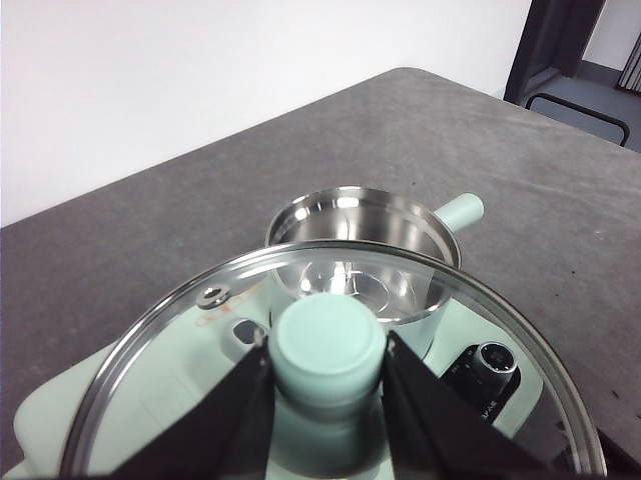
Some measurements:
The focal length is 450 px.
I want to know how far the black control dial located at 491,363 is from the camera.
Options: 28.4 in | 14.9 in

14.9 in

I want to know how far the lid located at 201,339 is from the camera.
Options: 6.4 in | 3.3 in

6.4 in

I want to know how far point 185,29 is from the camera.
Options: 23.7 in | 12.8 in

23.7 in

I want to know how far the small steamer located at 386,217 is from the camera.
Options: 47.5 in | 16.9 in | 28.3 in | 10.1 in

16.9 in

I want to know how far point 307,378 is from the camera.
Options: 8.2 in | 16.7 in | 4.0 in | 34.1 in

4.0 in

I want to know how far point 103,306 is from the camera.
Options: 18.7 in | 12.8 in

18.7 in

